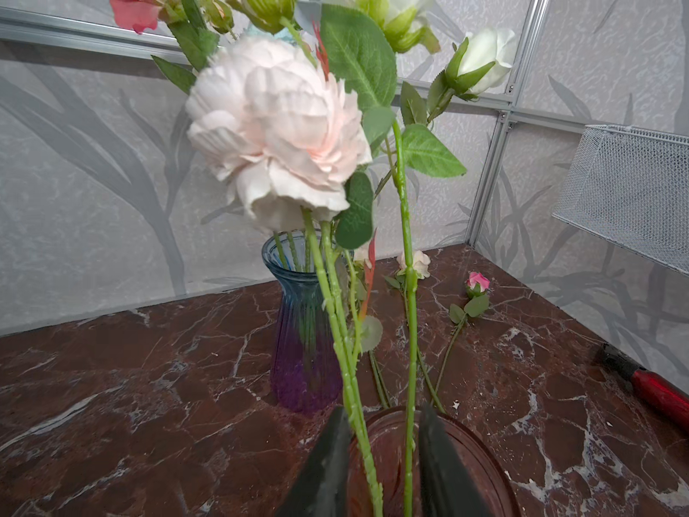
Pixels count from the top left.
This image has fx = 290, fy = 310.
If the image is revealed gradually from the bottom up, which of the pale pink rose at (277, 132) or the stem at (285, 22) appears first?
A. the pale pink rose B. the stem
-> A
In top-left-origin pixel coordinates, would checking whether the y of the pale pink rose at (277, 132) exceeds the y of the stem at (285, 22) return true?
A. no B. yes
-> B
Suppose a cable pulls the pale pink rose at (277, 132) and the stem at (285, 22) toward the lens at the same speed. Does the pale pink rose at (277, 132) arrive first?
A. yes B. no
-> A
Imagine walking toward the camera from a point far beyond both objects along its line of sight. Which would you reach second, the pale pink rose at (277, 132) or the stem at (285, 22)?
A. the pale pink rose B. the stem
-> A
